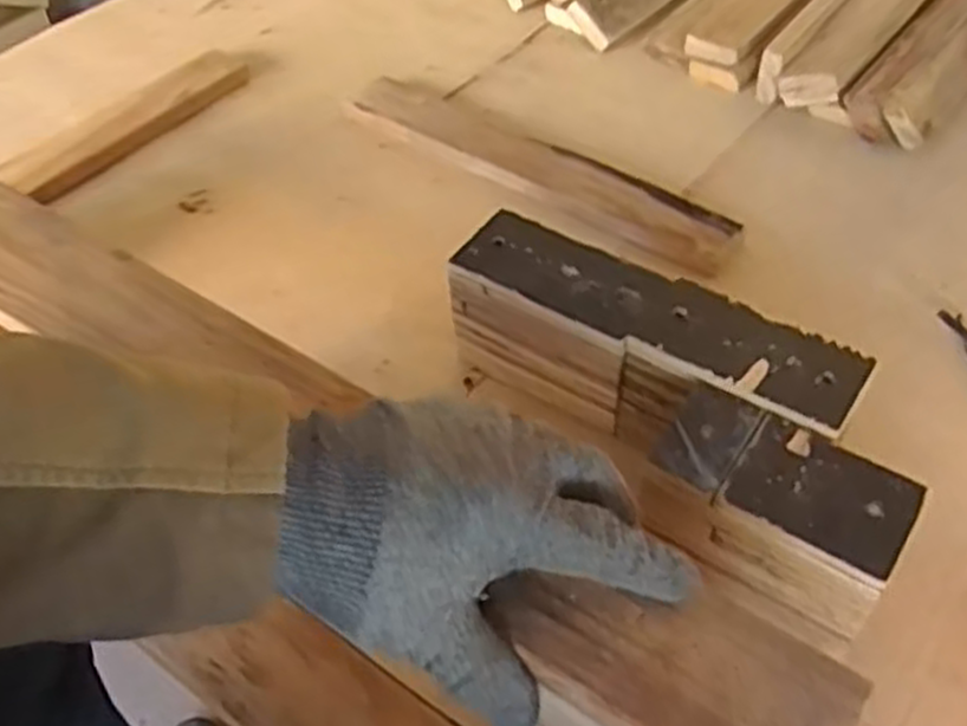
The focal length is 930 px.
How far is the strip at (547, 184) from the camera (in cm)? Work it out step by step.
Edge pixels: (361, 92), (731, 256)
Physical size ≈ 31.6 cm
Size in the image = √((731 - 361)² + (256 - 92)²) = 405 px
Distance from the camera = focal length · physical size / size in the image = 930 · 31.6 / 405 = 72.6 cm
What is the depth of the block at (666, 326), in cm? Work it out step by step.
Edge pixels: (447, 269), (839, 432)
Physical size ≈ 24.8 cm
Size in the image = √((839 - 447)² + (432 - 269)²) = 425 px
Distance from the camera = focal length · physical size / size in the image = 930 · 24.8 / 425 = 54.3 cm
